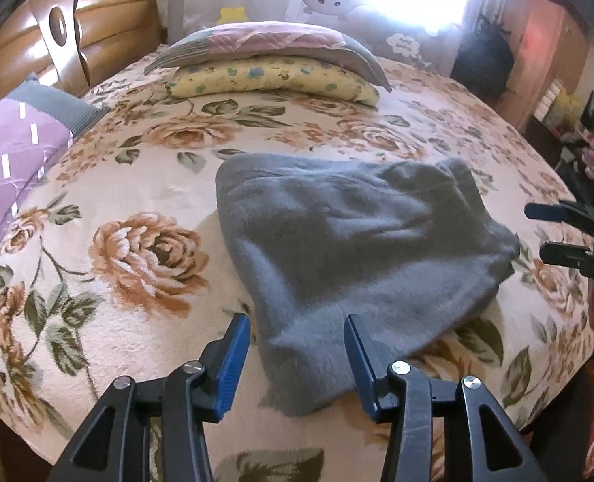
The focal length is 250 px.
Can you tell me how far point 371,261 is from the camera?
0.659ft

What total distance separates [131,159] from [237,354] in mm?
395

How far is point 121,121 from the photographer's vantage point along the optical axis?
42.1 centimetres

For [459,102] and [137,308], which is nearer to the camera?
[137,308]

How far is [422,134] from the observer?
0.489m

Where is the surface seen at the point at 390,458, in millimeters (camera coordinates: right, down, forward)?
(23, 51, 39)

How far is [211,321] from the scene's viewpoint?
7.53 inches

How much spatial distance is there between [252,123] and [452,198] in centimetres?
35.2

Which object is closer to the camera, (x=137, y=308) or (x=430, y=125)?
(x=137, y=308)

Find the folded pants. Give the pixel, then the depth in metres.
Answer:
(352, 241), 0.201 metres

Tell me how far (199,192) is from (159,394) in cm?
26.9

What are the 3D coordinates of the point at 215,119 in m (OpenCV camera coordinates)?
(-0.154, -0.234, 0.418)

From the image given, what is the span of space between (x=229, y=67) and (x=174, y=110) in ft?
0.517

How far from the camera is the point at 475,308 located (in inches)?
7.05

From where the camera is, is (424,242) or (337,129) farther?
(337,129)

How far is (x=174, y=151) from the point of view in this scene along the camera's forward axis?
13.66 inches

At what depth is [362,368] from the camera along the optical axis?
0.080 meters

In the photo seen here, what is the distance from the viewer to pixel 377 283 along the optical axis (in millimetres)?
192
